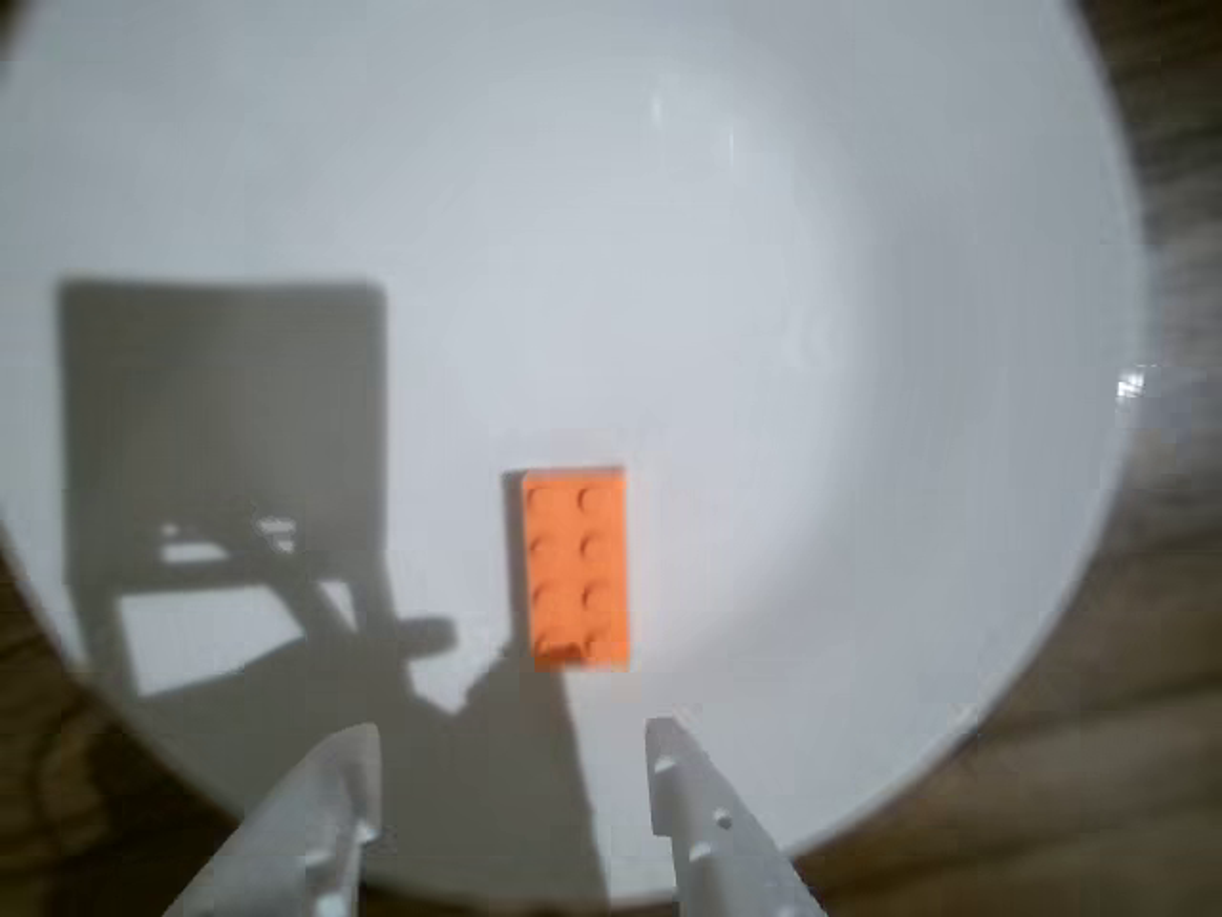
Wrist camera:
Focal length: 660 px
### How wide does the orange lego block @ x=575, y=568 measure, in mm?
18

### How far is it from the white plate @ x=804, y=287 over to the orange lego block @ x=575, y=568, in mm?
66

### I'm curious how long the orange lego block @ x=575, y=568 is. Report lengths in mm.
35

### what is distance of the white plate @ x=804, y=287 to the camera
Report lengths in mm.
121

